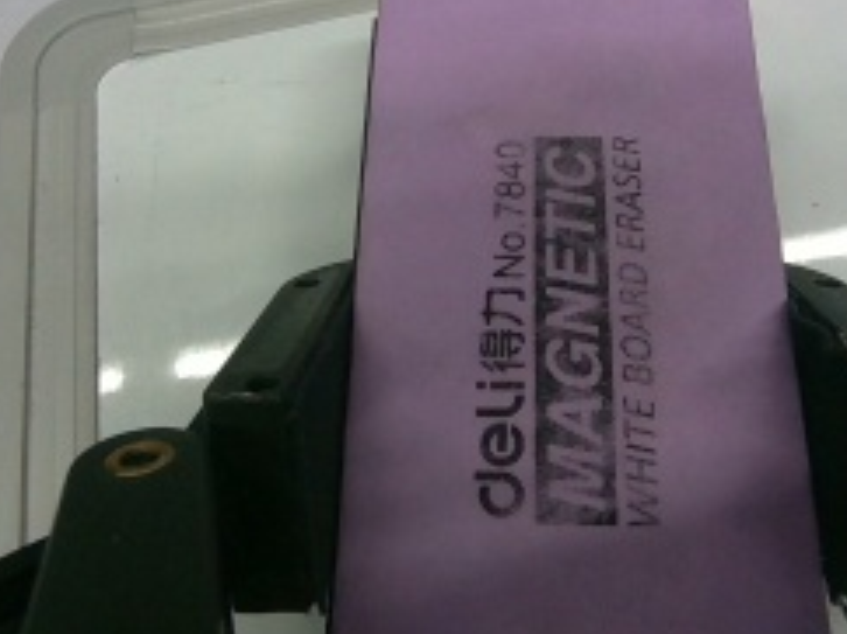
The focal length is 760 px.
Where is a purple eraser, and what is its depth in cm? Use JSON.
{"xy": [582, 569], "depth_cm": 7.3}
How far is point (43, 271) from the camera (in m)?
0.127
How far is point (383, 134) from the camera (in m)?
0.091
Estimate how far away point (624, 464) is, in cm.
7.6
